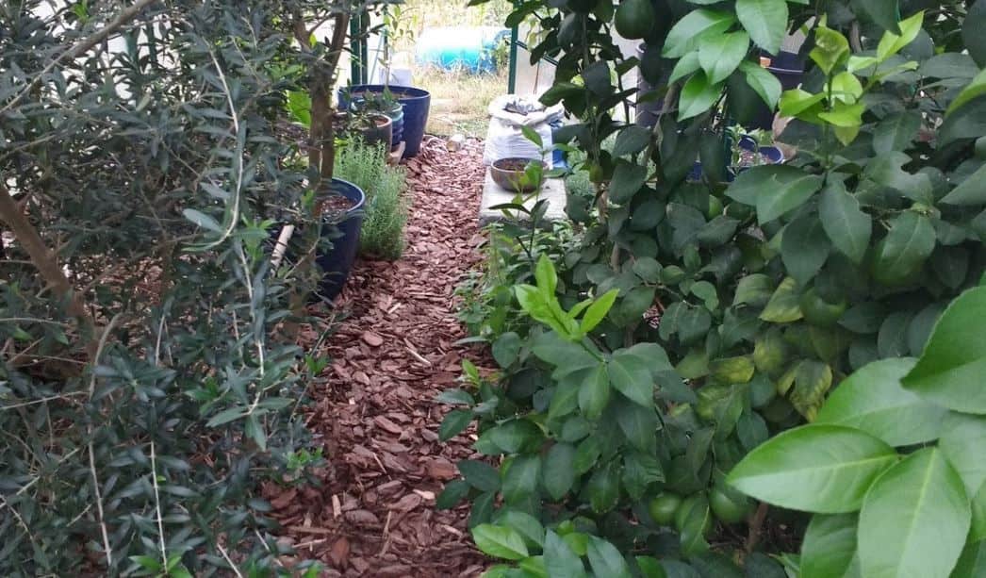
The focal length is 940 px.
Can you tell me which is farther away, the blue glazed pot at (x=341, y=239) or the stone ledge at (x=508, y=196)?
the stone ledge

Can you tell me which is farther away, the spot at pixel (x=858, y=296) or the white plastic sack at (x=512, y=128)?
the white plastic sack at (x=512, y=128)

Can you tell me which is farther away, the spot at pixel (x=692, y=218) or the spot at pixel (x=691, y=55)?
the spot at pixel (x=692, y=218)

